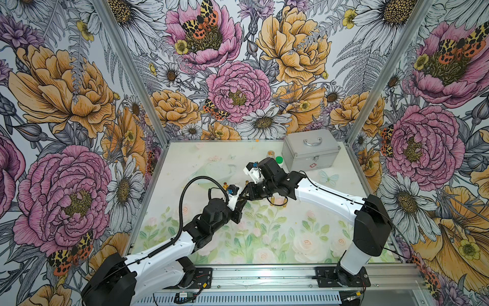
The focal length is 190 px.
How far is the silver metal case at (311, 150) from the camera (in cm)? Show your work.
Physical span: about 21.3 cm
Endpoints: (311, 131), (311, 170)
Span in the image = 170 - 131 = 39 px
Distance from the camera = focal length * physical span / span in the image = 190 * 21.3 / 39 = 103.8 cm
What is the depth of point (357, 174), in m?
1.106
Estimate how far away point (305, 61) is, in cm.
90.0
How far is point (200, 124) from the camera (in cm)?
118.5
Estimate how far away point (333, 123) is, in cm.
117.6
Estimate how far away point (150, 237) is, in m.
0.863
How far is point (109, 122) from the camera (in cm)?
77.7
